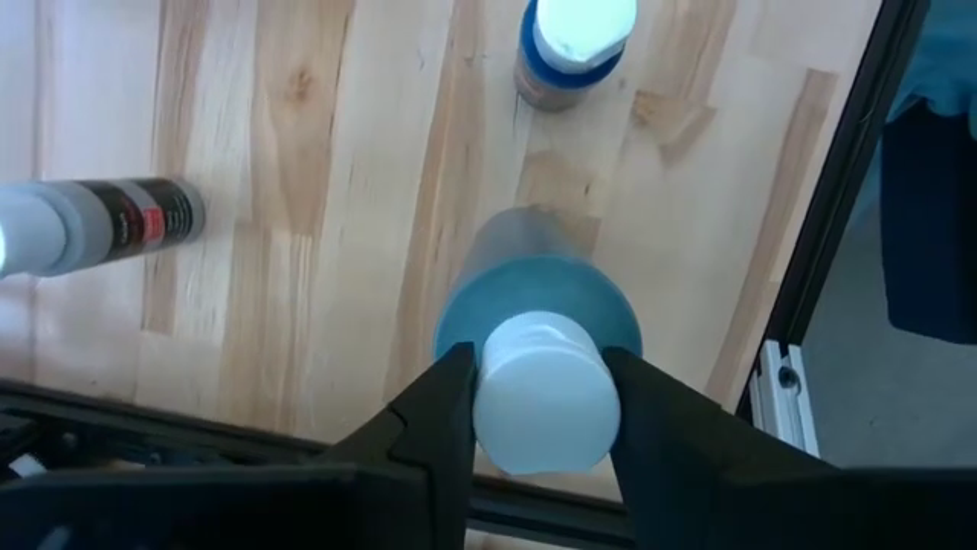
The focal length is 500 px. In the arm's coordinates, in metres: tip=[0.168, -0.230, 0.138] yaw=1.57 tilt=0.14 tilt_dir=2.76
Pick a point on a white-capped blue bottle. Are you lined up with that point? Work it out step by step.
White-capped blue bottle: pixel (538, 327)
Spot straight below the gripper: (538, 365)
Error right in the image ~ -0.001 m
Error up in the image ~ 0.012 m
Image right, in the arm's axes = (cos(yaw), sin(yaw)) = (cos(1.57), sin(1.57)) = (0.001, 1.000)
Image up, in the arm's axes = (-sin(yaw), cos(yaw)) = (-1.000, 0.001)
Move = error right * image right + error up * image up = -0.001 * (0.001, 1.000) + 0.012 * (-1.000, 0.001) = (-0.012, -0.001) m
Goal = tip + move = (0.168, -0.230) + (-0.012, -0.001) = (0.156, -0.231) m
Distance to move = sqrt((-0.012)**2 + (-0.001)**2) = 0.012 m
Lined up (within 0.02 m)? 0.012 < 0.02, so yes
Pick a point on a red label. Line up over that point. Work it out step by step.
Red label: pixel (153, 225)
Spot straight below the gripper: (538, 365)
Error right in the image ~ -0.148 m
Error up in the image ~ 0.022 m
Image right, in the arm's axes = (cos(yaw), sin(yaw)) = (cos(1.57), sin(1.57)) = (0.001, 1.000)
Image up, in the arm's axes = (-sin(yaw), cos(yaw)) = (-1.000, 0.001)
Move = error right * image right + error up * image up = -0.148 * (0.001, 1.000) + 0.022 * (-1.000, 0.001) = (-0.022, -0.148) m
Goal = tip + move = (0.168, -0.230) + (-0.022, -0.148) = (0.146, -0.378) m
Distance to move = sqrt((-0.022)**2 + (-0.148)**2) = 0.150 m
Lined up to begin with (within 0.02 m)? 0.150 >= 0.02, so no
